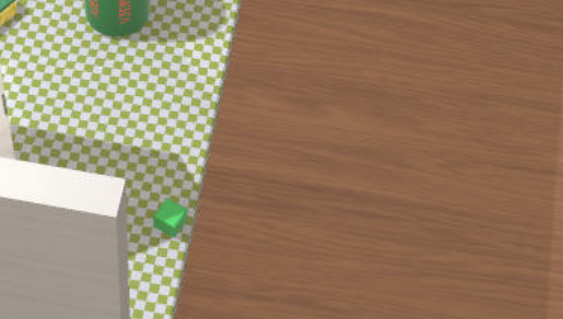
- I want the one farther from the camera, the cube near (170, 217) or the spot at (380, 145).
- the spot at (380, 145)
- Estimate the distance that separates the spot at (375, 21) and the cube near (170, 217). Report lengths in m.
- 1.14 meters
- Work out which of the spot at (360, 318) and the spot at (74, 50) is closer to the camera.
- the spot at (74, 50)
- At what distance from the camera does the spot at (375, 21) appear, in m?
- 2.34 meters
